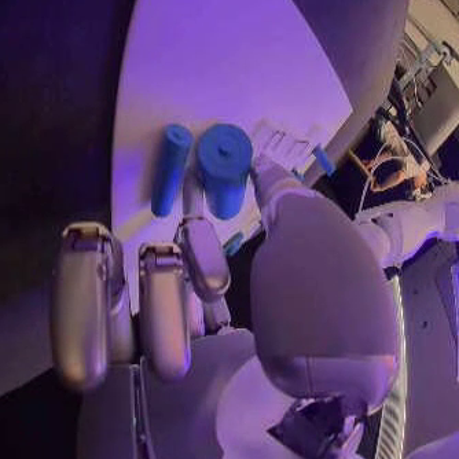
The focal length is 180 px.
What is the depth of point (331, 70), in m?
0.143
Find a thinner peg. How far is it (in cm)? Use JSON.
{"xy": [171, 168], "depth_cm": 9.2}
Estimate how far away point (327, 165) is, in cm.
25.3
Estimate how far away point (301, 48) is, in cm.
10.1
